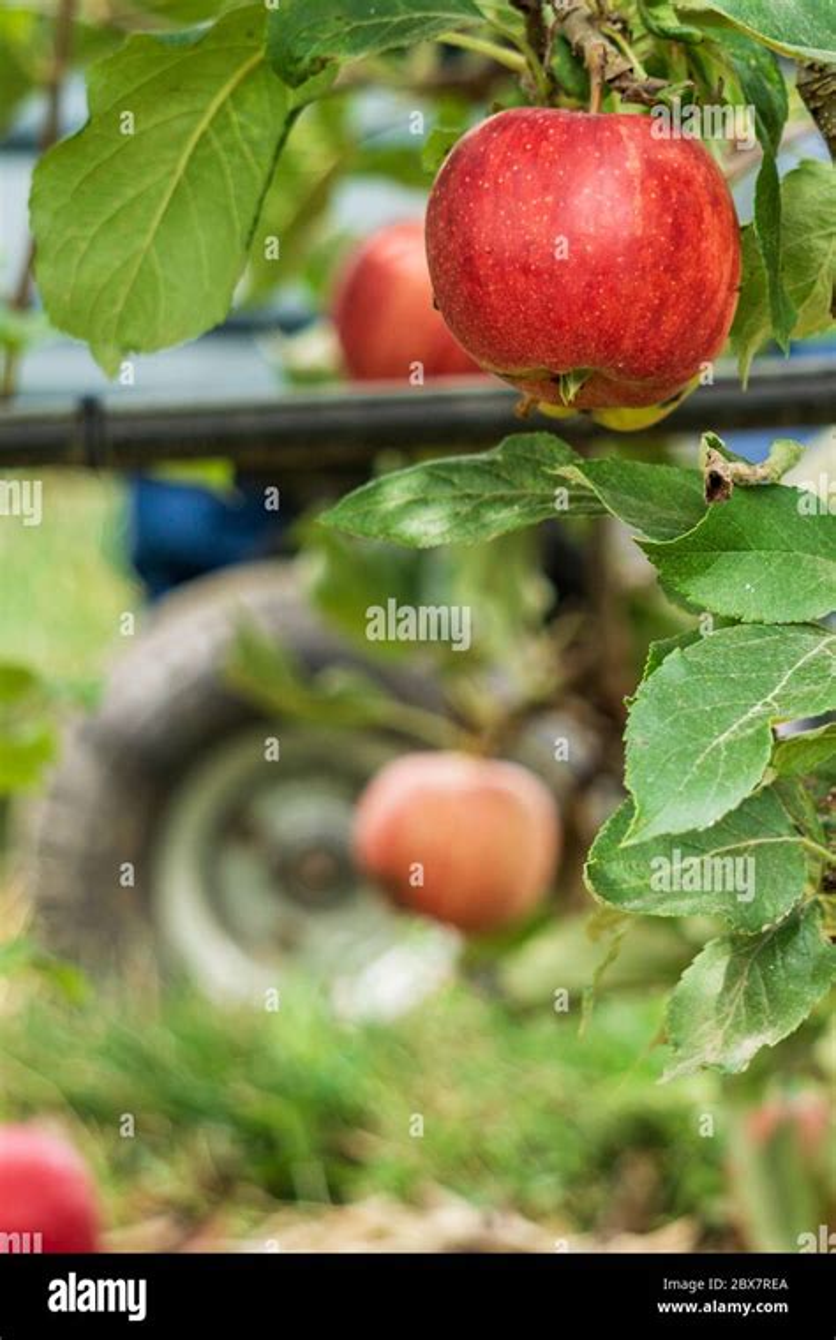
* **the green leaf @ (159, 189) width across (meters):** 0.05
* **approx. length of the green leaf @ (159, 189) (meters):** 0.09
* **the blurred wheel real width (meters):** 0.36
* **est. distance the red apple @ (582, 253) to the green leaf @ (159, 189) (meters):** 0.14
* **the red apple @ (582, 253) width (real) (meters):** 0.07
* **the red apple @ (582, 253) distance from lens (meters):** 0.68
